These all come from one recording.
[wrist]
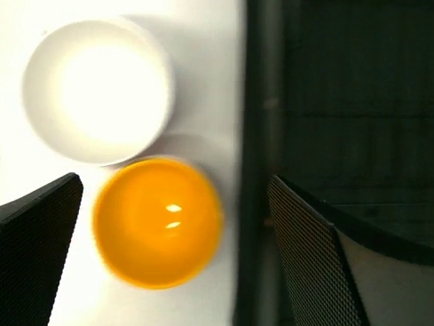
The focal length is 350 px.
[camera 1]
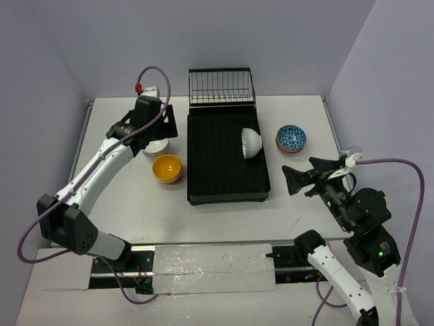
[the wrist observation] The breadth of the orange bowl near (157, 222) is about eleven centimetres.
